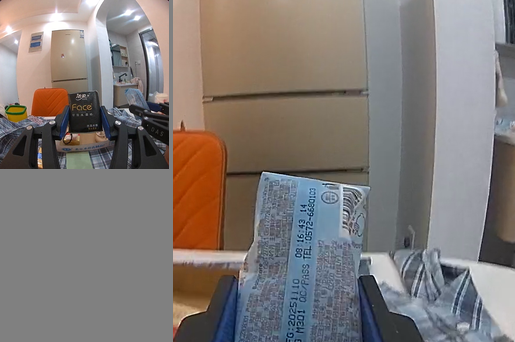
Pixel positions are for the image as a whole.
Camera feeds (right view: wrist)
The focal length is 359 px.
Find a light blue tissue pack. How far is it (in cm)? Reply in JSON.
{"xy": [301, 294], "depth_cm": 10.1}
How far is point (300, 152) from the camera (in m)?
1.121
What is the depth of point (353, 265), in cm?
10.3
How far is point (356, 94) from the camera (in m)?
1.069
